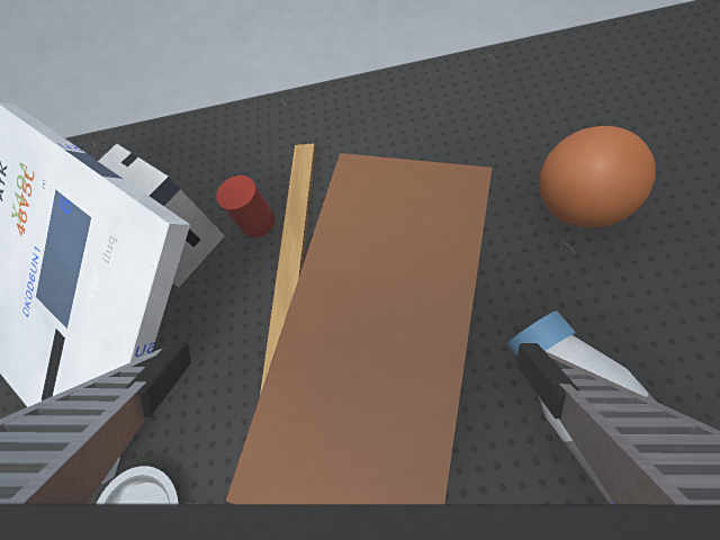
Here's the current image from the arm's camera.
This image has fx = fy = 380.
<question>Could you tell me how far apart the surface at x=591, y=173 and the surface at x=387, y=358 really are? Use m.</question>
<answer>0.15 metres.</answer>
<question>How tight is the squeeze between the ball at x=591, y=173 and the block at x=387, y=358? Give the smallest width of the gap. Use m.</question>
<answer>0.06 metres.</answer>
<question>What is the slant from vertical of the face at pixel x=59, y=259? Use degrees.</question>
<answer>56 deg.</answer>
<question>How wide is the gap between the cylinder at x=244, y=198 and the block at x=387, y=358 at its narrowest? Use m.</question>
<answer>0.08 metres.</answer>
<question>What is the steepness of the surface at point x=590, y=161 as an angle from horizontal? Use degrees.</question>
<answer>30 deg.</answer>
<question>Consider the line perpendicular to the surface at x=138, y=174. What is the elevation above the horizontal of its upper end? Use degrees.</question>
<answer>90 deg.</answer>
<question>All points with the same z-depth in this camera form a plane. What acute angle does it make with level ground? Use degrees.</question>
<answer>26 deg.</answer>
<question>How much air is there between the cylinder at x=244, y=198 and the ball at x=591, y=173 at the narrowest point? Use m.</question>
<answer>0.17 metres.</answer>
